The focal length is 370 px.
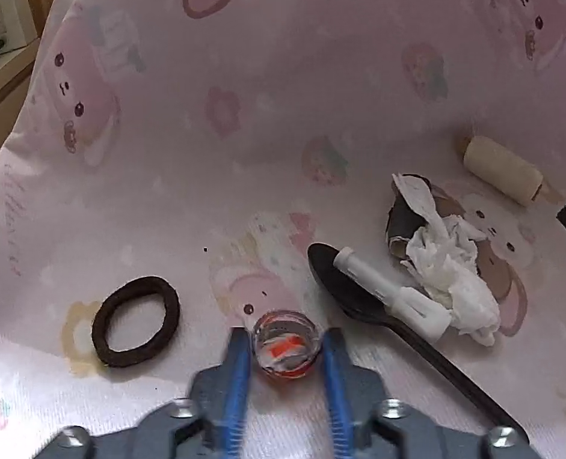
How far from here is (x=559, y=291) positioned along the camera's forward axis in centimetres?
14.5

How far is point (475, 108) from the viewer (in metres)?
0.19

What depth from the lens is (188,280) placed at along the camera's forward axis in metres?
0.15

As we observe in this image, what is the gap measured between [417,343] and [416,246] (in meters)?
0.04

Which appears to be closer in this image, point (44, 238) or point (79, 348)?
point (79, 348)

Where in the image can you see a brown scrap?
[402,217]

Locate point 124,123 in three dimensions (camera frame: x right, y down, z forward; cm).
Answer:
(-8.4, -5.7, 17.9)

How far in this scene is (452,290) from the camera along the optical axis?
0.432 feet

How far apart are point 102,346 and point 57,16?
0.24 metres

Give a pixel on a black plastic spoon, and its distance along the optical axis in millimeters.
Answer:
(342, 286), 141 millimeters

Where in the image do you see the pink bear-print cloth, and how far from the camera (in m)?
[346, 52], 0.182 m

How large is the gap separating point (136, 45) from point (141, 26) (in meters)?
0.01

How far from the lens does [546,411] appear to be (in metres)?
0.11

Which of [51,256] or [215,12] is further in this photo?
[215,12]

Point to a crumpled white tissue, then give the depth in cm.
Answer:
(452,275), 13.6 cm

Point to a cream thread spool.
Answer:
(502, 169)

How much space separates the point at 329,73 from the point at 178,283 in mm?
134

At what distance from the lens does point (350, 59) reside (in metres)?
0.18

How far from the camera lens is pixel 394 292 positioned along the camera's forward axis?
137mm

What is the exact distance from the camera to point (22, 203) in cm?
15.1

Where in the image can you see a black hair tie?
[135,314]

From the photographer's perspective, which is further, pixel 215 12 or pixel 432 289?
pixel 215 12

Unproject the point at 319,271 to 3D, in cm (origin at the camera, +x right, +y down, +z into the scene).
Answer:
(1.4, 1.6, 14.3)
